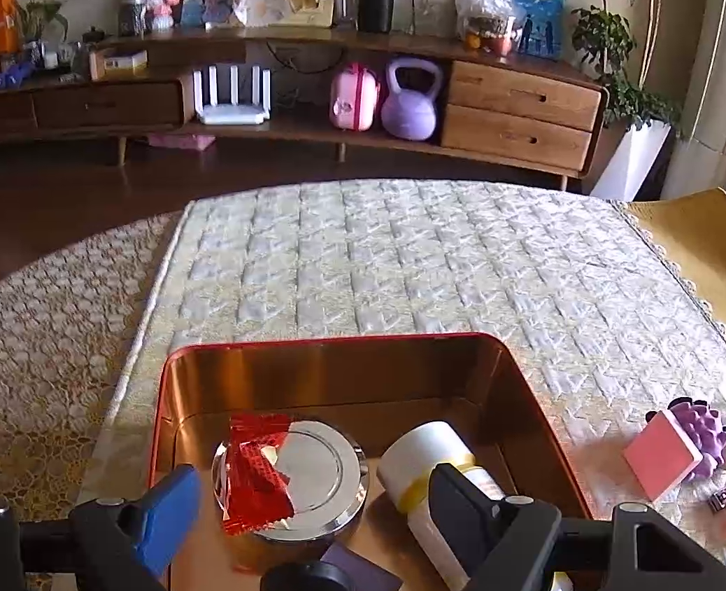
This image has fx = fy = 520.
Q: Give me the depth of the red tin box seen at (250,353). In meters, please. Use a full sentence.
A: The estimated depth of the red tin box seen at (250,353) from the camera is 0.263 meters.
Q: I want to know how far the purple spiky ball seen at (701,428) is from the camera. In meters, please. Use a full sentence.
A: The purple spiky ball seen at (701,428) appears at a camera distance of 0.270 meters.
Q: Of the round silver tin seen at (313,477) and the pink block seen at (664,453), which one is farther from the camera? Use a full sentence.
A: Checking the pink block seen at (664,453) against the round silver tin seen at (313,477), the farther from the camera turns out to be the pink block.
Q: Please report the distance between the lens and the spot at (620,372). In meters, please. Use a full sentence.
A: The spot at (620,372) appears at a camera distance of 0.371 meters.
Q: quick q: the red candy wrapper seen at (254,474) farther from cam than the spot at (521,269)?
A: no
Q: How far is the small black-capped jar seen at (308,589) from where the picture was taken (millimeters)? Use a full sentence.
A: From the lens, the small black-capped jar seen at (308,589) is about 173 millimeters away.
